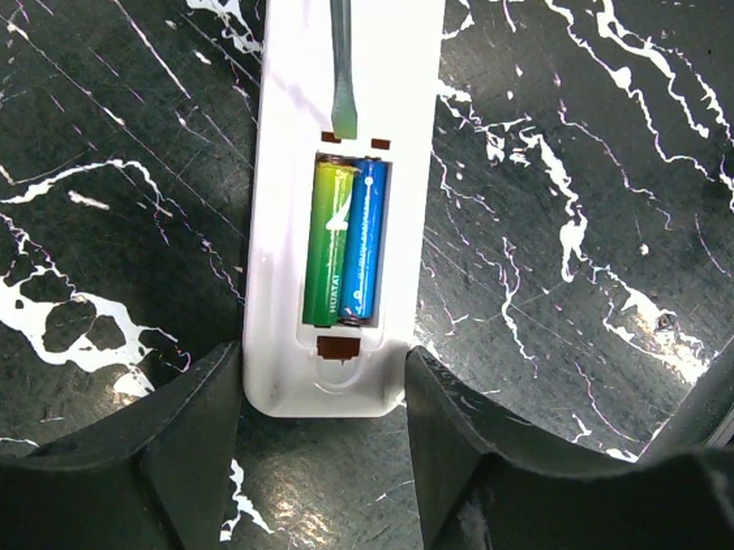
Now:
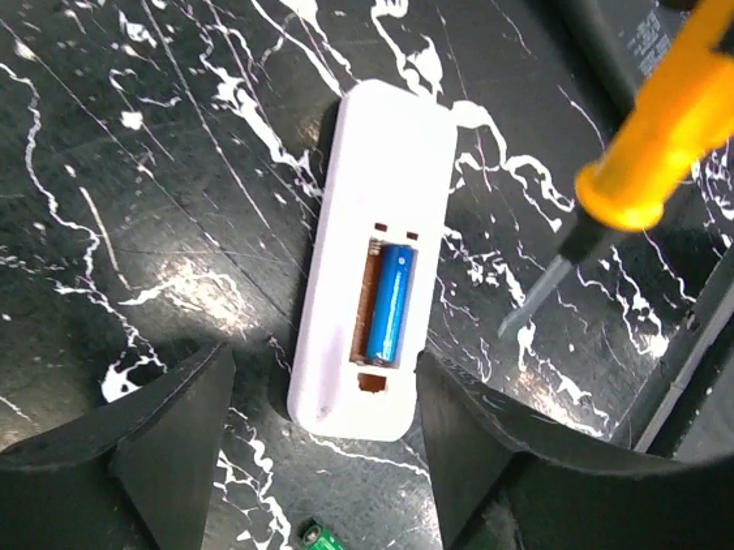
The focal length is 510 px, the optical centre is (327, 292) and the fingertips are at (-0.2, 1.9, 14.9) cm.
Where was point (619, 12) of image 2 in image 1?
out of view
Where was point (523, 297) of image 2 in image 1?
[568, 181]
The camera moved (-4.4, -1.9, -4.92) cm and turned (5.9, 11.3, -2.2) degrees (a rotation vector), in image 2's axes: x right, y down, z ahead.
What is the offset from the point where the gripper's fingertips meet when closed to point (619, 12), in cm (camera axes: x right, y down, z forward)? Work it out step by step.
Same point in image 1: out of view, so can't triangulate
Depth by eye: about 24.0 cm
Right of the camera: about 13.9 cm
Down from the camera: about -13.4 cm
Offset = (right, down, depth) - fingertips = (13.9, -13.4, 24.0) - (-0.2, 1.9, 14.9) = (14.1, -15.3, 9.1) cm
Is that point where the fingertips would close? no
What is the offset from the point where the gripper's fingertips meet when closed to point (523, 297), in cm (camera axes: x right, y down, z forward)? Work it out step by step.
Same point in image 1: (568, 181)
Lens distortion: small
Without the rotation = (568, 181) rotated by (-5.9, -11.3, 2.2) degrees = (454, 247)
Disparity in x = 454 - 523 = -69 px
Pixels from centre = 454 - 327 = 127 px
Depth = (focal length * move right - pixels from centre * move ahead) / disparity = (510 * (-4.4) - 127 * (-4.92)) / (-69) = (-2244 - (-624.84)) / (-69) = -1619.16 / (-69) = 23.5 cm
Right of the camera = (x - centre x) * depth / focal length = (523 - 327) * 23.5 / 510 = 9.0 cm
Down from the camera = (y - centre y) * depth / focal length = (297 - 292) * 23.5 / 510 = 0.2 cm
Offset = (right, down, depth) - fingertips = (9.0, 0.2, 23.5) - (-0.2, 1.9, 14.9) = (9.2, -1.7, 8.6) cm
Is that point where the fingertips would close? no
